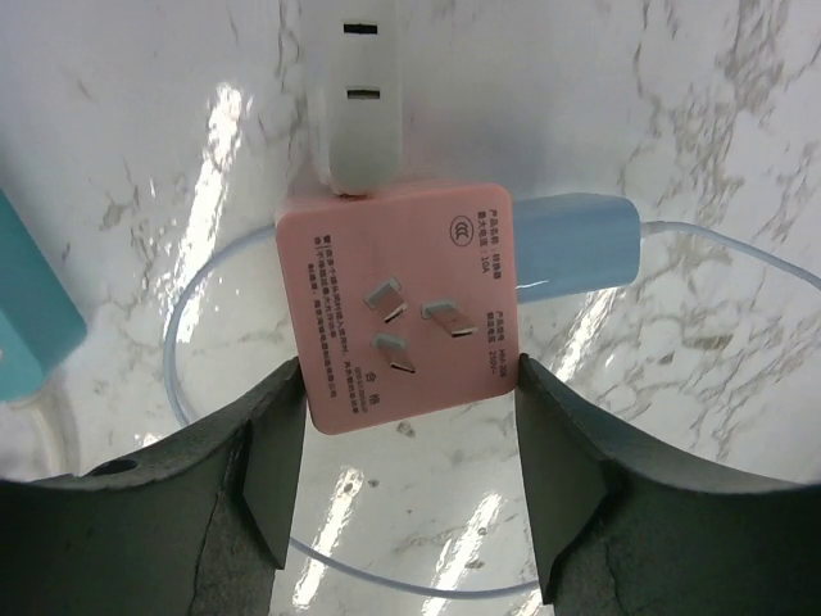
In image coordinates where y increases downward, which object has the smaller y value: the white plug or the pink socket block located at (434, 243)?
the white plug
Scanning this photo from bottom to top, which do you reach first, the pink socket block located at (434, 243) or the white plug?
the pink socket block
